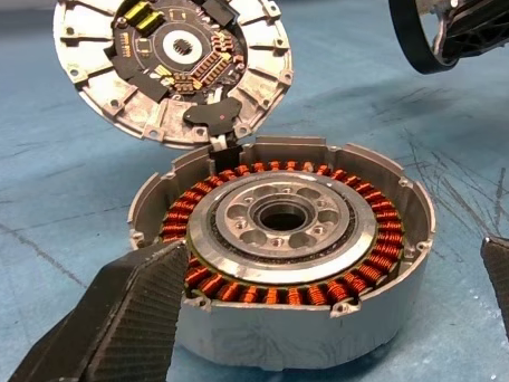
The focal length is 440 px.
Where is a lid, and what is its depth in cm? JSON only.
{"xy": [174, 49], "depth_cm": 17.8}
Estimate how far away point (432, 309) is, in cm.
15.1
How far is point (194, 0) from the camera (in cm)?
18.7
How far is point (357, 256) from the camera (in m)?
0.132
